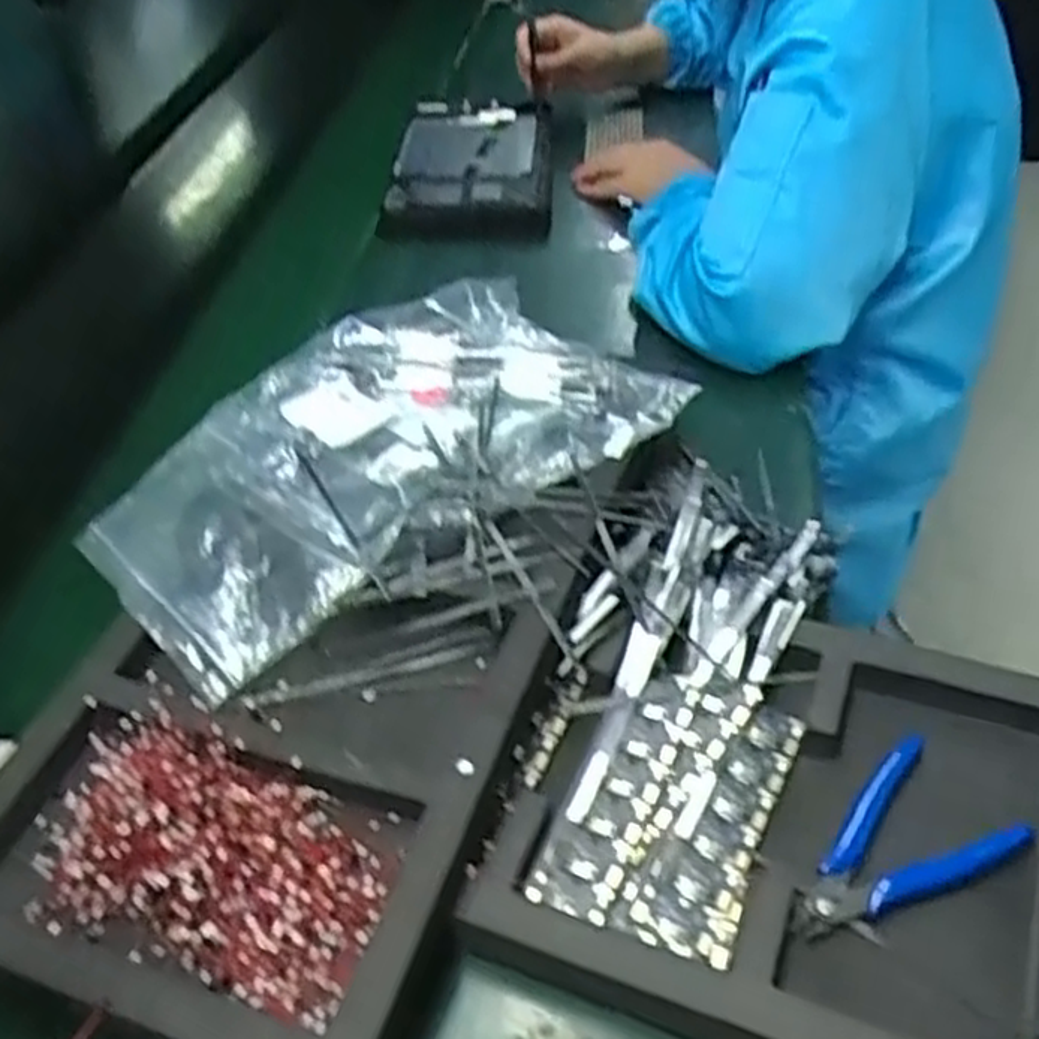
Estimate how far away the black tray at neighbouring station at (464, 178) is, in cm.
99.4
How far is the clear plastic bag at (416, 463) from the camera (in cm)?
63.9
